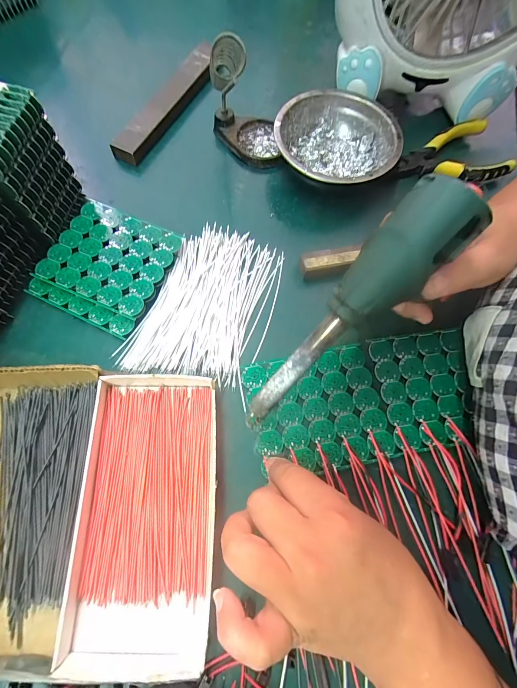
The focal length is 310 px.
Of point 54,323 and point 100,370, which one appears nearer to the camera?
point 100,370

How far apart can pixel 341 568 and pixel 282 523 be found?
3.4cm

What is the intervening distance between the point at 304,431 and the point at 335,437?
1.01 inches

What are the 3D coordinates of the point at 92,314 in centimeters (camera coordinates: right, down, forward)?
(-15.1, -2.6, 27.2)

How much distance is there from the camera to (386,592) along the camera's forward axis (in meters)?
0.16

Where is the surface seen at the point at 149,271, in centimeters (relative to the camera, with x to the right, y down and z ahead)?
(-10.2, -6.7, 28.5)

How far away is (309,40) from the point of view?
41.3cm

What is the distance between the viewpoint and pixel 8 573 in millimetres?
197

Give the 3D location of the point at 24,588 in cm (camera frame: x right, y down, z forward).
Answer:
(-15.8, 16.4, 19.2)

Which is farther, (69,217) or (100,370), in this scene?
(69,217)

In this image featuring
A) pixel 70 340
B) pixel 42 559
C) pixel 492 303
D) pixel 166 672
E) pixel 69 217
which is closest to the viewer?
pixel 166 672

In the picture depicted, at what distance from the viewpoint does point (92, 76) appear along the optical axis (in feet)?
2.57

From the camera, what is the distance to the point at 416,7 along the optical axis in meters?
0.30

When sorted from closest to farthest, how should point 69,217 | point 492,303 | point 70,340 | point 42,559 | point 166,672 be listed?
1. point 166,672
2. point 42,559
3. point 492,303
4. point 70,340
5. point 69,217

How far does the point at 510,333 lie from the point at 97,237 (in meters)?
0.34

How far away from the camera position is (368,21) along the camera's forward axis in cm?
31.2

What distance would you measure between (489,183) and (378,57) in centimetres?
17.4

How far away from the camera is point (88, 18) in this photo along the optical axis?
649mm

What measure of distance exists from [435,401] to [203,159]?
1.289ft

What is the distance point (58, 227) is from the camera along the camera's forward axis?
29.6cm

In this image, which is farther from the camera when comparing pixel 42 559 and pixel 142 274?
pixel 142 274

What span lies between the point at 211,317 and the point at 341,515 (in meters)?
0.18

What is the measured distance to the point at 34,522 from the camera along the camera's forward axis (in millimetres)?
206
